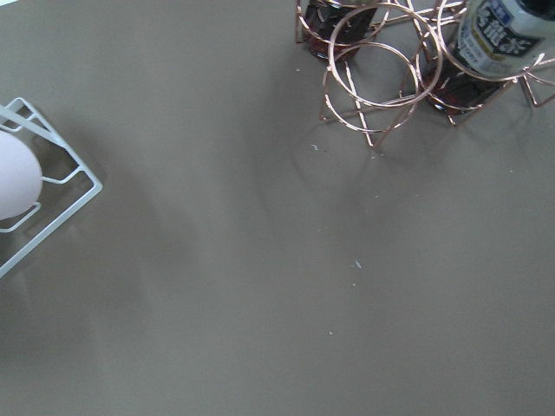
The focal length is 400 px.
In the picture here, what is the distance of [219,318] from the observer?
1.299ft

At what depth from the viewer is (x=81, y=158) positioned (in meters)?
0.421

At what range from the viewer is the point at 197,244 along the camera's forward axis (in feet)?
1.335

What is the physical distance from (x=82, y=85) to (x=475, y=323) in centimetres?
47.1

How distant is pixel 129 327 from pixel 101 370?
0.049 m

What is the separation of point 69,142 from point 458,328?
436mm

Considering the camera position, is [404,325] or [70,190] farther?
[70,190]

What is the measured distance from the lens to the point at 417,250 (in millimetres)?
401

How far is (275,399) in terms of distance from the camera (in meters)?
0.383

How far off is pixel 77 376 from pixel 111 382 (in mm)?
34

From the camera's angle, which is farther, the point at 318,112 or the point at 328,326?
the point at 318,112

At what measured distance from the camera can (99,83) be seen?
432 mm

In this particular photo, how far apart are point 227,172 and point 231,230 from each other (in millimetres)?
61

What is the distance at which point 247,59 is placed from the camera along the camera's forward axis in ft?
1.420

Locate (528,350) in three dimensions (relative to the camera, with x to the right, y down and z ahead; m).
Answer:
(0.241, 0.135, 0.386)

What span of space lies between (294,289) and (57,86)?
332mm

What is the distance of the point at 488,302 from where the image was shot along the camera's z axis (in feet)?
1.287

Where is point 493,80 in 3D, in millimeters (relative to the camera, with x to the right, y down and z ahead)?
(170, -103, 317)

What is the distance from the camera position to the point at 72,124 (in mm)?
427

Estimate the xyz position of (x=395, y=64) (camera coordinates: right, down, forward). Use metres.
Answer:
(0.124, -0.155, 0.427)
